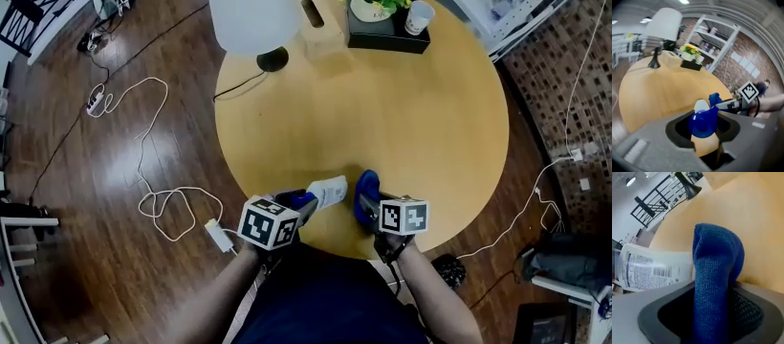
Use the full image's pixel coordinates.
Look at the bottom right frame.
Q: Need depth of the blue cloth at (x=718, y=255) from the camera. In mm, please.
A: Around 92 mm
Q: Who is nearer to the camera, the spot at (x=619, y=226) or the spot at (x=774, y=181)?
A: The spot at (x=774, y=181)
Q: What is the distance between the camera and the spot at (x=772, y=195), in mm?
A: Around 145 mm
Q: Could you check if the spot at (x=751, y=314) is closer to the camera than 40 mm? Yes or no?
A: No
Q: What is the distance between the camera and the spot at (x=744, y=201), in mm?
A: Around 191 mm
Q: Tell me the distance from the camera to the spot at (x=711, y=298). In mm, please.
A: Around 86 mm
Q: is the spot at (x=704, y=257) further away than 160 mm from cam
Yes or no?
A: No
